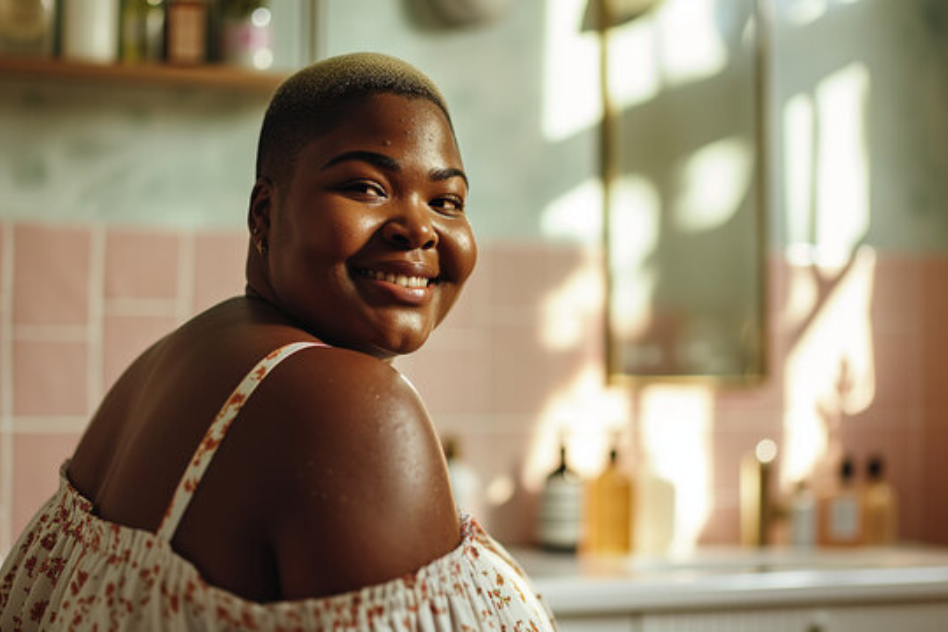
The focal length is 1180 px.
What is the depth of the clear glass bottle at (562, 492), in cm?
228.1
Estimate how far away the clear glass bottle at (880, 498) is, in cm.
247.3
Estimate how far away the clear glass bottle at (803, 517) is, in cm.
242.8
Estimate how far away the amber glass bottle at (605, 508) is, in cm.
235.0
